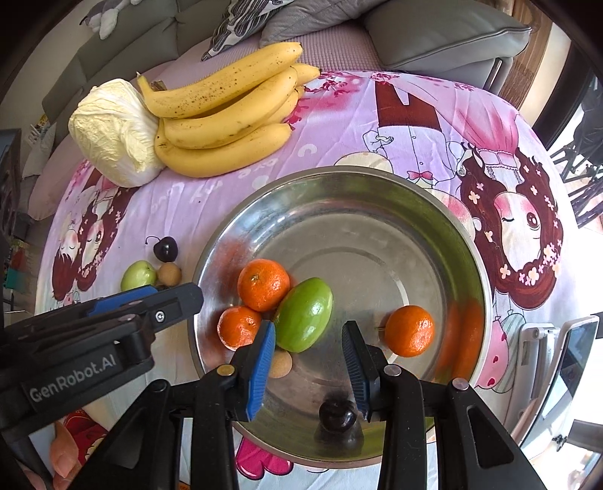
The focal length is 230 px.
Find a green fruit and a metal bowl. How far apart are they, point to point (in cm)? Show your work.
Green fruit: at (302, 315), depth ≈ 15.5 cm
Metal bowl: at (386, 245), depth ≈ 18.8 cm
Gap in the image plane ≈ 8.7 cm
Depth gap = 18.8 - 15.5 = 3.3 cm
Distance = √(gap in the image plane² + depth gap²) = √(8.7² + 3.3²) = 9.3 cm
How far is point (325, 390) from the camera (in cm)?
16.8
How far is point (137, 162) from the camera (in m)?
0.18
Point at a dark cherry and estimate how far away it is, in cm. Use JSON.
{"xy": [335, 414], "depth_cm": 14.4}
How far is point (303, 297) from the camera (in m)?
0.16
